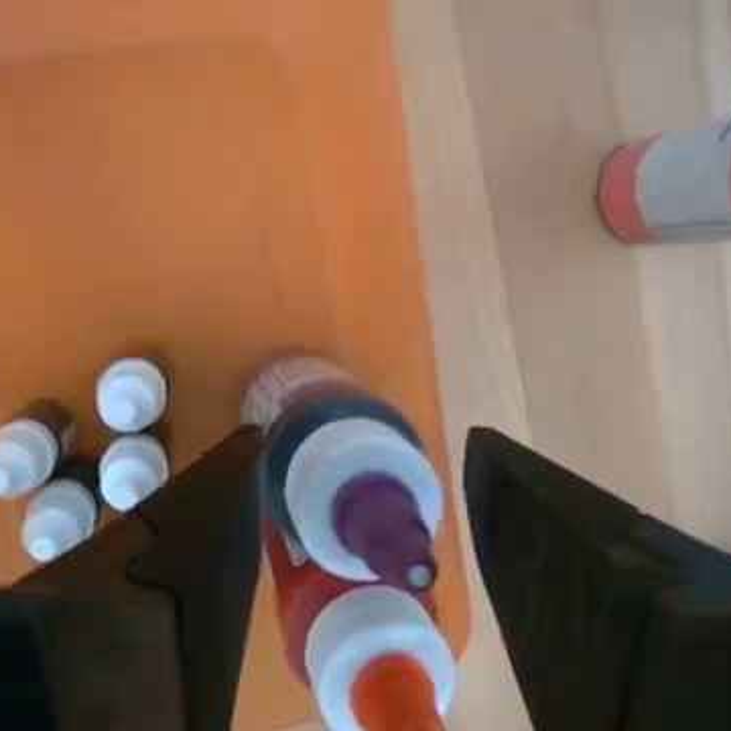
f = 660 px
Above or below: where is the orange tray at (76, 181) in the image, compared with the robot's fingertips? Above.
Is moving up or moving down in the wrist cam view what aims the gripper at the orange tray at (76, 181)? Up.
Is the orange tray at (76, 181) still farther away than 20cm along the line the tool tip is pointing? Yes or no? No.
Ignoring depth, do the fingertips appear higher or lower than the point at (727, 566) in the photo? Higher.
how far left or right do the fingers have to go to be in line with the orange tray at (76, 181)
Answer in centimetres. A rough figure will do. Left: 8cm.
